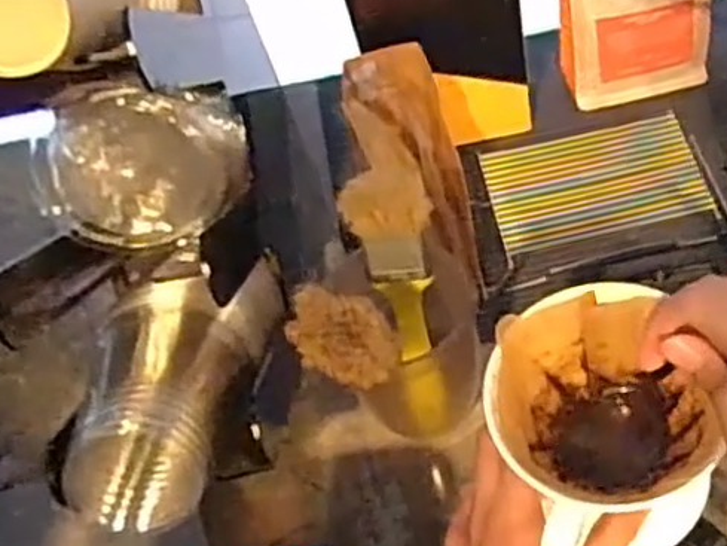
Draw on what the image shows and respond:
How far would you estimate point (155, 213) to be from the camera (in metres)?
0.575

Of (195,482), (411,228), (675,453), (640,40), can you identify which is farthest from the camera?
(640,40)

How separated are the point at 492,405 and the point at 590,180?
307mm

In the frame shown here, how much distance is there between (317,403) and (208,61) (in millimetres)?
299

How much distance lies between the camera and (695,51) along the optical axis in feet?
2.260

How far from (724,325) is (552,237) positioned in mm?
340

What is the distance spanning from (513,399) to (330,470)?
0.209 metres

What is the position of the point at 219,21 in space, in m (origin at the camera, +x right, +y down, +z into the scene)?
(-0.105, -0.196, 0.762)

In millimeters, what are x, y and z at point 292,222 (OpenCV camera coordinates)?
(-53, -41, 781)

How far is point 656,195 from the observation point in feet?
2.070

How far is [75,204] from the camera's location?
1.819 ft

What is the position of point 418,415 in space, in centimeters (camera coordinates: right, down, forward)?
(3.7, 9.1, 58.7)

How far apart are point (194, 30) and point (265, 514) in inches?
15.04

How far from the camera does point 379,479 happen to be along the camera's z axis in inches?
23.56

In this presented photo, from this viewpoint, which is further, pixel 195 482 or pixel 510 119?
pixel 510 119

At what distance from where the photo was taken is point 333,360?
452 millimetres

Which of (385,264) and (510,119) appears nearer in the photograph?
(385,264)

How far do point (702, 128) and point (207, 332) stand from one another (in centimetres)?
42.1

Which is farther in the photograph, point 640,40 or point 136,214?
point 640,40

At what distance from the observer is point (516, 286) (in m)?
0.646

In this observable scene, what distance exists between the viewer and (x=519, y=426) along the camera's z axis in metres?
0.414

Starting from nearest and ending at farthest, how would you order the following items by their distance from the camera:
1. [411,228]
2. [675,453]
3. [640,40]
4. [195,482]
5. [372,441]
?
[675,453], [195,482], [411,228], [372,441], [640,40]

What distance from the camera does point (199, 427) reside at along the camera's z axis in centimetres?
48.3
